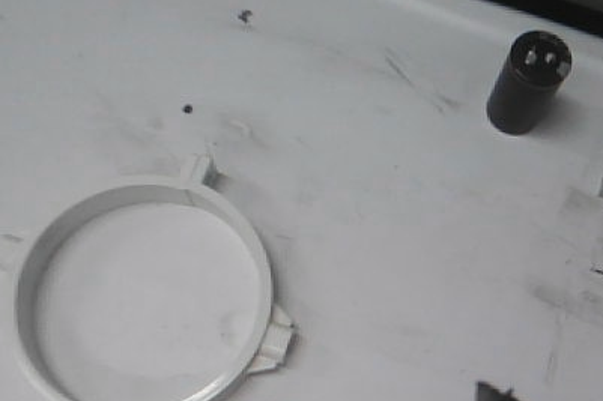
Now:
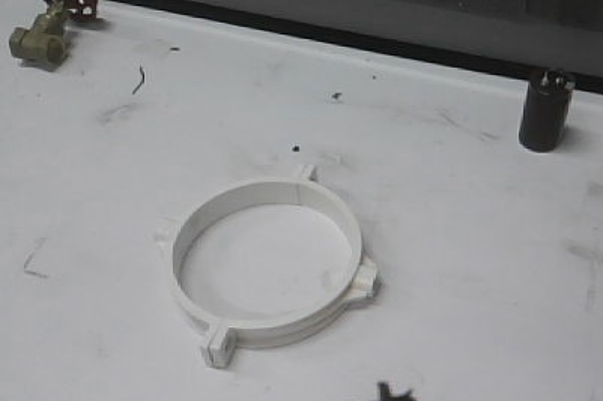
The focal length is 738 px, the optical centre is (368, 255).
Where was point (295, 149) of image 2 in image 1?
[186, 109]
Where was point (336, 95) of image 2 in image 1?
[244, 15]
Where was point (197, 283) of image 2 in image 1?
[55, 326]
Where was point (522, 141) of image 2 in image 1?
[490, 117]
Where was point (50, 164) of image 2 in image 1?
out of view
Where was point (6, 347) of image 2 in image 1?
out of view
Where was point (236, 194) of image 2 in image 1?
[103, 197]
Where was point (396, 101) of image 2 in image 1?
[328, 31]
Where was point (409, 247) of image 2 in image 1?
[335, 278]
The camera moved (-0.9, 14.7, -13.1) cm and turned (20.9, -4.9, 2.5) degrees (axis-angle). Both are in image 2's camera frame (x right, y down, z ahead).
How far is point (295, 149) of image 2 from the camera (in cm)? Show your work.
Same point in image 1: (186, 109)
Lens distortion: small
Without the rotation = (186, 109) rotated by (-20.9, 4.9, -2.5) degrees = (253, 388)
Disparity in y = 388 - 149 = 239 px
Pixels from centre = 388 - 255 = 133 px
Depth = (focal length · move down - pixels from centre · move ahead) / disparity = (738 · 14.7 - 133 · (-13.1)) / 239 = (10848.6 - (-1742.3)) / 239 = 12590.9 / 239 = 52.7 cm
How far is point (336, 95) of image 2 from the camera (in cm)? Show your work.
Same point in image 1: (244, 15)
Lens distortion: small
Without the rotation = (244, 15) rotated by (-20.9, 4.9, -2.5) degrees = (309, 297)
Disparity in y = 297 - 95 = 202 px
Pixels from centre = 297 - 255 = 42 px
Depth = (focal length · move down - pixels from centre · move ahead) / disparity = (738 · 14.7 - 42 · (-13.1)) / 202 = (10848.6 - (-550.2)) / 202 = 11398.8 / 202 = 56.4 cm
